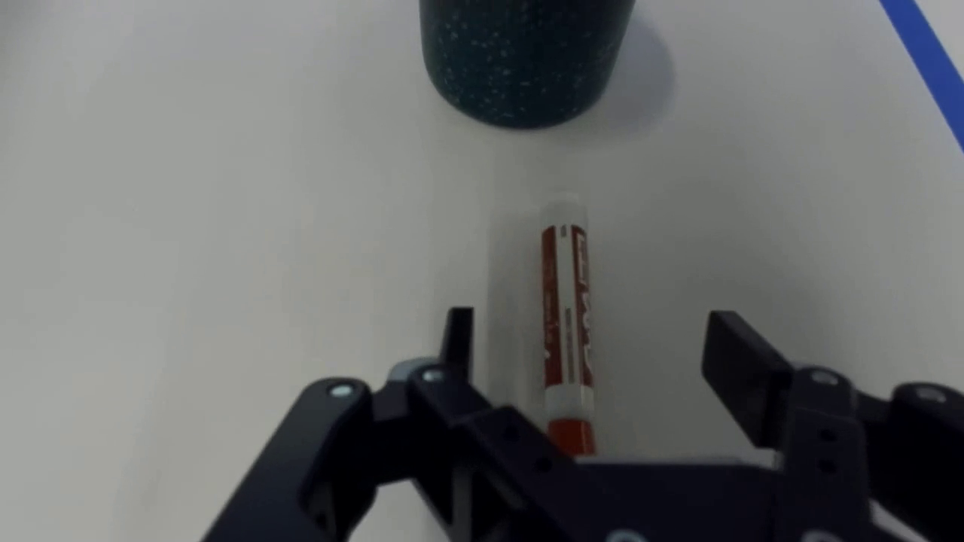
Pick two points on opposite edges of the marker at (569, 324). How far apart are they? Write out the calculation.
Actual size: about 1.7 cm
Opposite edges: (543, 325), (589, 324)
Apparent size = sqrt((589 - 543)^2 + (325 - 324)^2) = 46 px
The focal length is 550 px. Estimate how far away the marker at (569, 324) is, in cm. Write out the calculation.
Distance = focal length * actual size / apparent size = 550 * 1.7 / 46 = 20.3 cm
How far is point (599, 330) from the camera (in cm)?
21.3
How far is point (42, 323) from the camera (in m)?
0.197
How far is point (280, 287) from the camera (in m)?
0.210
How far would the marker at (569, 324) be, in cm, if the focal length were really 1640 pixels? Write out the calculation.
Distance = focal length * actual size / apparent size = 1640 * 1.7 / 46 = 60.6 cm
